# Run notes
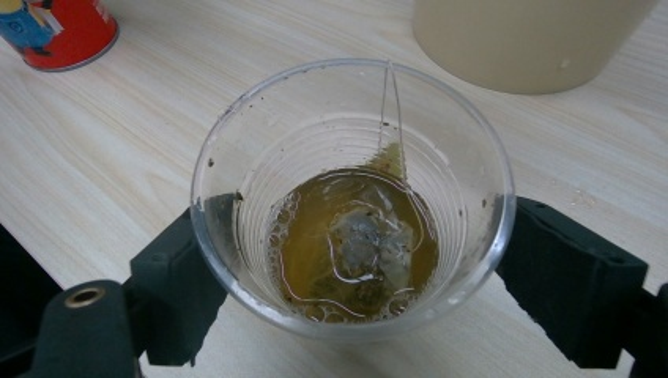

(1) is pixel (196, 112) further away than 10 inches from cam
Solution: no
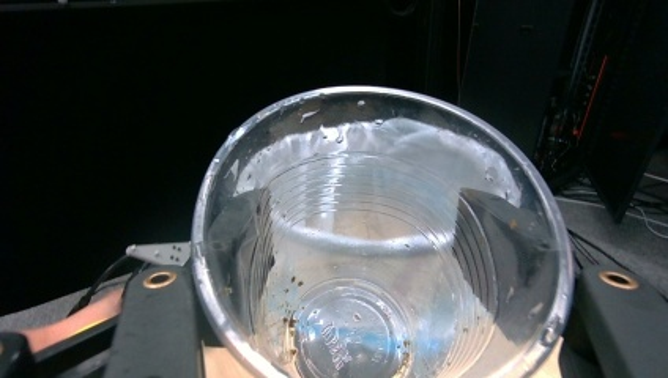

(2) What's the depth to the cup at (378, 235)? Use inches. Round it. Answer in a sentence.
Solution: That's 6 inches.
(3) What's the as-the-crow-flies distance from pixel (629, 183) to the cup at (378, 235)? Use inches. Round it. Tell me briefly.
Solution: About 70 inches.
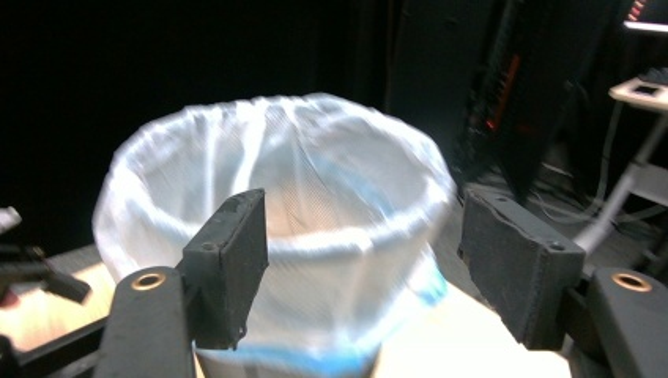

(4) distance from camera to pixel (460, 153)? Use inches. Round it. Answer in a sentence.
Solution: It's 75 inches away.
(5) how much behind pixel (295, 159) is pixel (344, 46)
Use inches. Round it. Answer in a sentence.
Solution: It's 48 inches farther away.
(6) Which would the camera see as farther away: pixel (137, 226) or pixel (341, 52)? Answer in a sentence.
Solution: It would be pixel (341, 52).
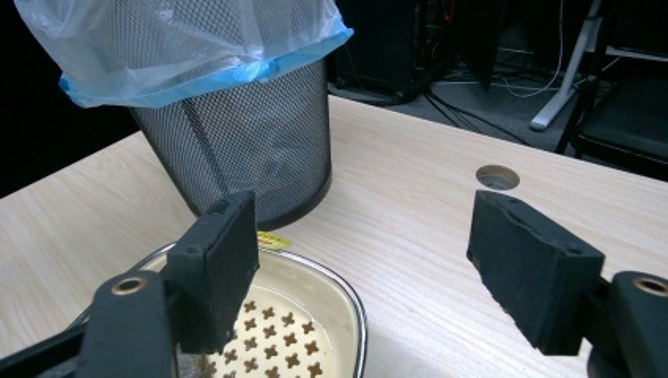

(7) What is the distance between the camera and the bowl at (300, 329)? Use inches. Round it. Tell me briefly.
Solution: About 7 inches from the camera.
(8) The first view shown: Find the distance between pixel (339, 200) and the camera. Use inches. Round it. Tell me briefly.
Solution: 5 inches or so.
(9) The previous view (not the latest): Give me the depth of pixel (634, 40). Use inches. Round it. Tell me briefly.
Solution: Approximately 59 inches.
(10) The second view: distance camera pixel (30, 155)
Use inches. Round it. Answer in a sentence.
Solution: That's 37 inches.
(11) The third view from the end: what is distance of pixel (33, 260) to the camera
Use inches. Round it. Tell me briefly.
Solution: Somewhere near 41 inches.
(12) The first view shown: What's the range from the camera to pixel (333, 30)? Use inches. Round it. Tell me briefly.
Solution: 10 inches or so.
